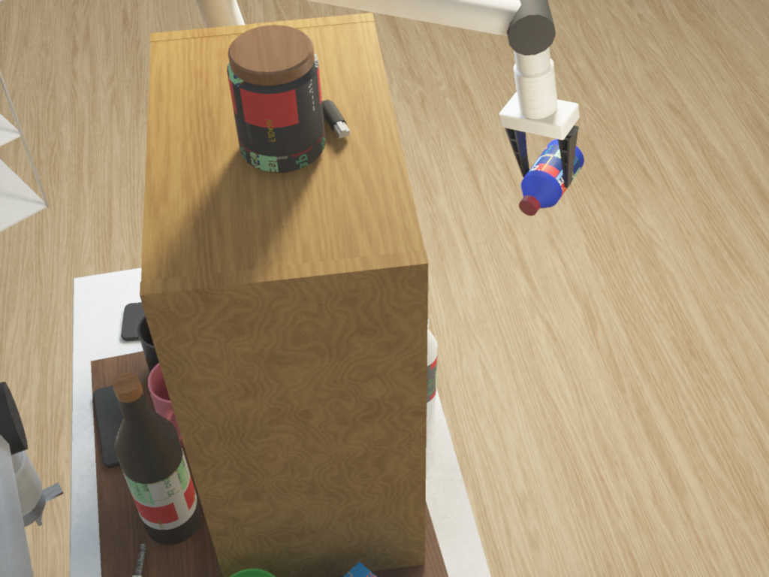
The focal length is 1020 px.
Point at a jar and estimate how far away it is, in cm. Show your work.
Position in the image: (276, 98)
Endpoints: (266, 25), (289, 171)
Size in the image = √((289 - 266)² + (171 - 25)²) = 148 px
True size ≈ 13.8 cm
Distance = focal length · true size / size in the image = 1020 · 13.8 / 148 = 95.1 cm
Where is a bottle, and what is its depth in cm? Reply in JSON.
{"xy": [546, 179], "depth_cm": 153.8}
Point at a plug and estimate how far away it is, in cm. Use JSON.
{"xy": [335, 119], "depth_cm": 103.2}
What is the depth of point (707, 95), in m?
3.014
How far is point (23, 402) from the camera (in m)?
2.309
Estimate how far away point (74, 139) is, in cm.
294.3
